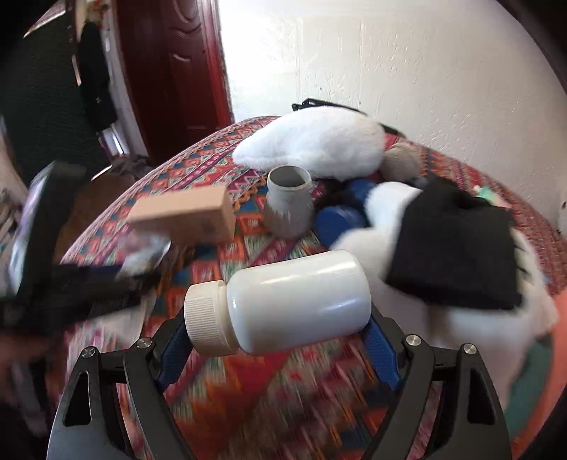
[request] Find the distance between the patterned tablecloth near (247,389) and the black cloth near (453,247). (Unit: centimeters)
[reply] Roughly 17.9 centimeters.
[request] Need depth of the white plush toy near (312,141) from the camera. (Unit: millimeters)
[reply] 242 millimeters from the camera.
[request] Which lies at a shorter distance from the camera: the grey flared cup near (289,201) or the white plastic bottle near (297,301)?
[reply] That's the white plastic bottle.
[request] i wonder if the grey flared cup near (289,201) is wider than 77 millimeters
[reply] nope
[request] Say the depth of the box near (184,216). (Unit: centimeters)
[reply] Depth: 21.2 centimeters.
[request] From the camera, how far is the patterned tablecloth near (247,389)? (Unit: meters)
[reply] The camera is 0.147 meters from the patterned tablecloth near (247,389).
